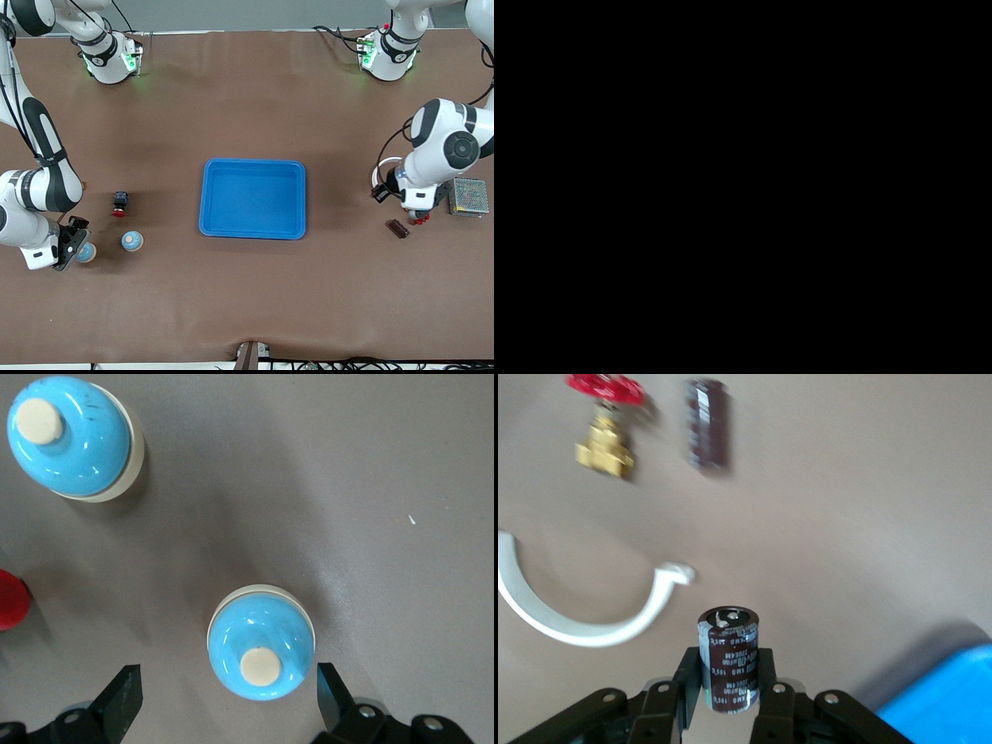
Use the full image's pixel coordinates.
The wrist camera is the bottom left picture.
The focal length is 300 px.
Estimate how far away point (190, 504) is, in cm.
17.7
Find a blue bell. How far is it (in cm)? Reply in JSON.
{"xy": [260, 643], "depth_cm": 14.5}
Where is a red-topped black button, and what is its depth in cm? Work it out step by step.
Pixel: (9, 600)
Opposite edges: (15, 576), (15, 626)
Size in pixels = 626 − 576 = 50 px
Actual size ≈ 3.1 cm
Distance from the camera = focal length × actual size / size in pixels = 300 × 3.1 / 50 = 18.6 cm
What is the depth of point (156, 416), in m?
0.17
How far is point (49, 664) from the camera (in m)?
0.19
